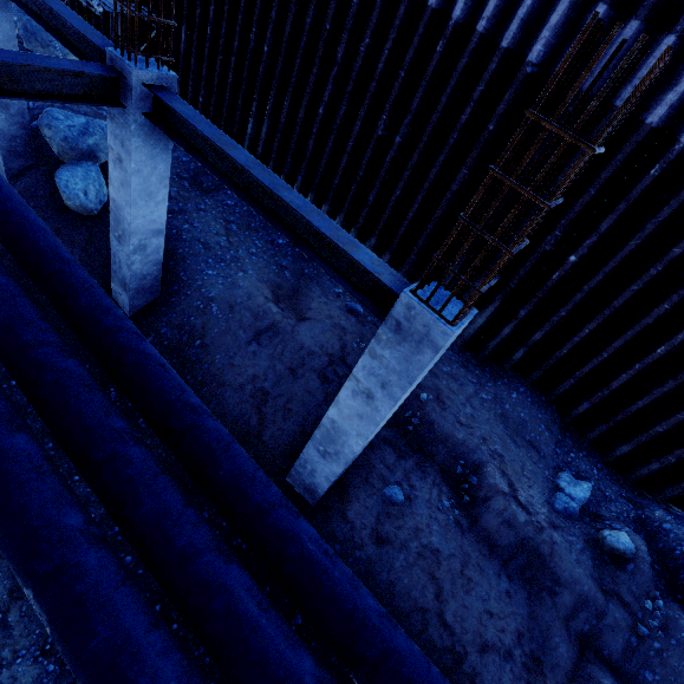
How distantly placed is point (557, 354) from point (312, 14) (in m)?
8.35

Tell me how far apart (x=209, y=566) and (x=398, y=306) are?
323 cm

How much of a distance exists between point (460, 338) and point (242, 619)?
636cm

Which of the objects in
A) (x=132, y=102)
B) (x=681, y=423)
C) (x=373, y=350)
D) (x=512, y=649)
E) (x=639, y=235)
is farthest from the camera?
(x=681, y=423)

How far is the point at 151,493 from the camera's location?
4.19 m

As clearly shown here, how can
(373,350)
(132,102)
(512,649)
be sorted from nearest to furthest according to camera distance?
(373,350) → (132,102) → (512,649)

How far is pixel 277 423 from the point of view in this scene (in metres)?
6.64

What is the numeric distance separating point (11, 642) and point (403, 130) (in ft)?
30.6

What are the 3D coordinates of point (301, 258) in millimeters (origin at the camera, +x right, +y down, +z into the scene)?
(-950, -2021, 8994)

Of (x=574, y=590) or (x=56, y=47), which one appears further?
(x=56, y=47)

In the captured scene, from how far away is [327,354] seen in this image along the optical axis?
7.26 meters

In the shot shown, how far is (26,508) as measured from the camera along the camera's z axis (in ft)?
12.3

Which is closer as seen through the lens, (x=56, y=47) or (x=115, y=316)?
(x=115, y=316)

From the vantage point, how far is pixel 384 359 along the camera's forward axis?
390 cm

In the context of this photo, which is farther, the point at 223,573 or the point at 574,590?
the point at 574,590

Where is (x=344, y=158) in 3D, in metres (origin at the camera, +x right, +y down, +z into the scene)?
(0.06, -4.08, 8.25)

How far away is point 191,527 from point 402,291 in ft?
10.9

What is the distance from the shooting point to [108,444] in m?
4.36

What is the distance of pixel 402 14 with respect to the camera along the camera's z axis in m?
6.45

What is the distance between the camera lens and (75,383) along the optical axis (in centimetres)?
468

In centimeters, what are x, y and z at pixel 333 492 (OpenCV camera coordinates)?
(-12, 233, 600)

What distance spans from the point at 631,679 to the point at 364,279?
658 centimetres

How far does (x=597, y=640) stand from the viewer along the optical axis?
17.8ft
